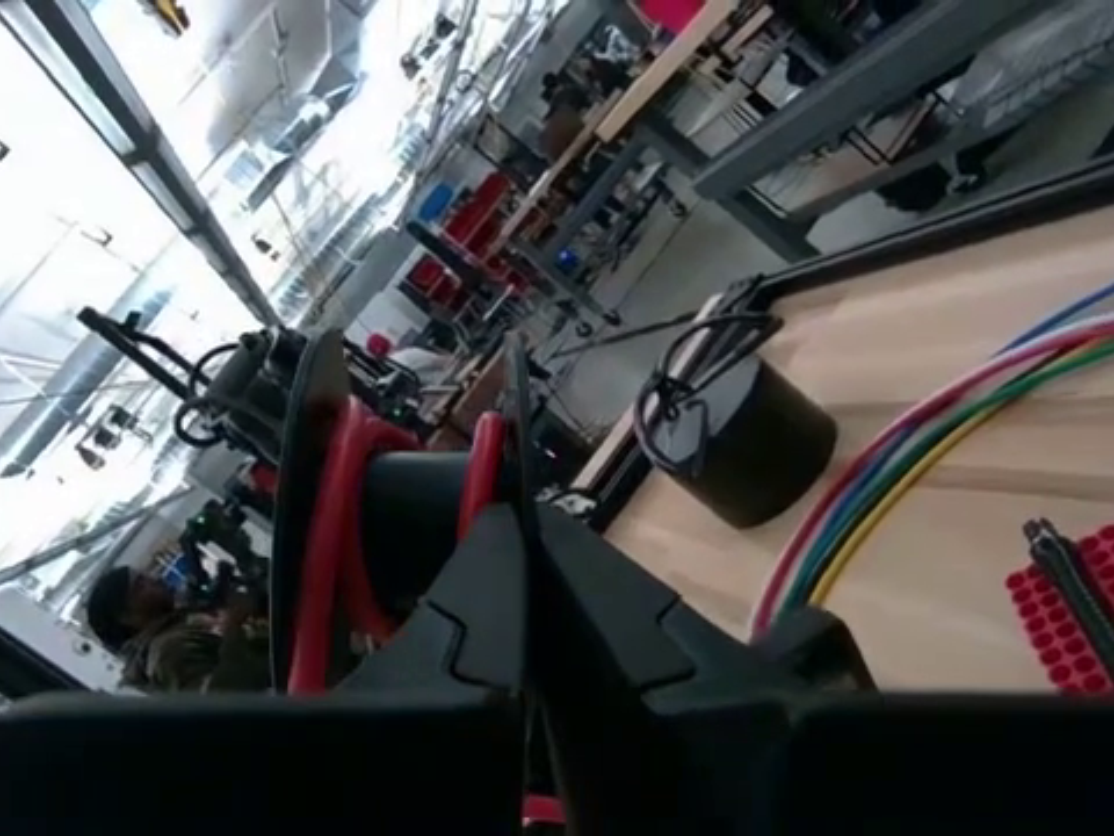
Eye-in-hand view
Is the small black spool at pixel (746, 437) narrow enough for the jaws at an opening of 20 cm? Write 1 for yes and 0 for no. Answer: 1
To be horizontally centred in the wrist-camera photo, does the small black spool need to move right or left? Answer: left
